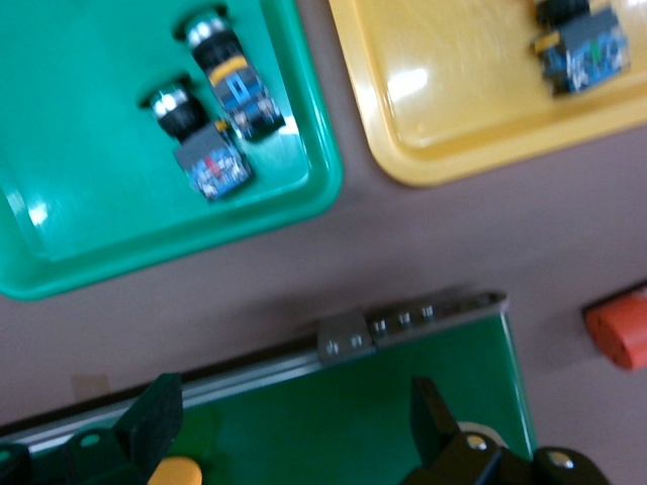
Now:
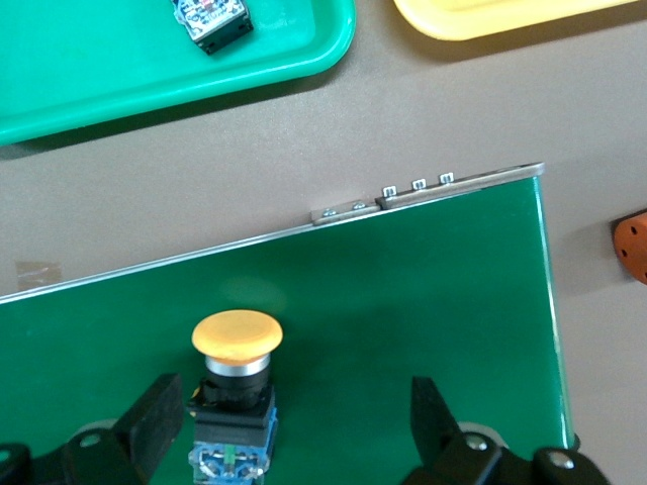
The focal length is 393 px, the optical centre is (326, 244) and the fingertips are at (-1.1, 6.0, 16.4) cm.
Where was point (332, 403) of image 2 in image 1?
out of view
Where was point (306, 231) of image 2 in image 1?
[315, 371]
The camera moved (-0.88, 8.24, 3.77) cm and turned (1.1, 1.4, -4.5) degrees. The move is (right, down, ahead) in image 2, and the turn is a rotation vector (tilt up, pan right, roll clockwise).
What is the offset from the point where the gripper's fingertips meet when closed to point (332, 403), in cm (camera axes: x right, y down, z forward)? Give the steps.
In image 1: out of view, so can't triangulate
Depth by eye: about 20.1 cm
Right of the camera = (x - centre x) * depth / focal length = (332 - 326) * 20.1 / 393 = 0.3 cm
Down from the camera = (y - centre y) * depth / focal length = (403 - 244) * 20.1 / 393 = 8.1 cm
Offset = (right, down, depth) - fingertips = (0.3, 8.1, 20.1) - (-1.1, 6.0, 16.4) = (1.4, 2.1, 3.7) cm
Would closing now pinch that exact spot? no
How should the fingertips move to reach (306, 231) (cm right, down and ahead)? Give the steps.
In image 1: (315, 371)
Lens distortion: small
With the camera's turn undone = (315, 371) rotated by (-1.1, -1.4, 4.5) degrees = (295, 378)
Parallax in y = 378 - 231 = 147 px
Pixels from centre = 378 - 244 = 134 px
Depth = (focal length * move down - pixels from centre * move ahead) / parallax = (393 * 8.24 - 134 * 3.77) / 147 = (3238.32 - 505.18) / 147 = 2733.14 / 147 = 18.6 cm
Right of the camera = (x - centre x) * depth / focal length = (306 - 326) * 18.6 / 393 = -0.9 cm
Down from the camera = (y - centre y) * depth / focal length = (231 - 244) * 18.6 / 393 = -0.6 cm
Offset = (right, down, depth) - fingertips = (-0.9, -0.6, 18.6) - (-1.1, 6.0, 16.4) = (0.2, -6.6, 2.2) cm
Would closing now pinch that exact spot? no
